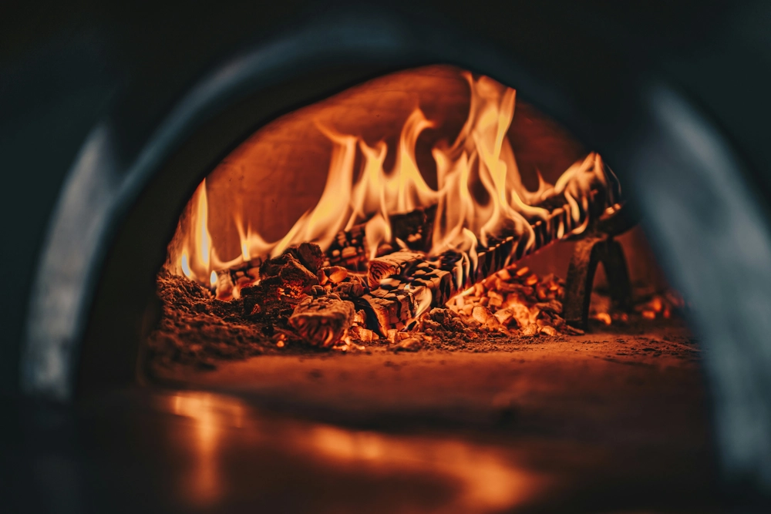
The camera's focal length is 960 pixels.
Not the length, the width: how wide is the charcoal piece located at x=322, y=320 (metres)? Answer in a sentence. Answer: The estimated width of the charcoal piece located at x=322, y=320 is 0.08 meters.
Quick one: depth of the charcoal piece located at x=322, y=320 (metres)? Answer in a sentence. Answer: The charcoal piece located at x=322, y=320 has a depth from the camera of 1.13 meters.
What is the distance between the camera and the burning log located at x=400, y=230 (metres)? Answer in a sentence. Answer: The burning log located at x=400, y=230 is at a depth of 1.36 meters.
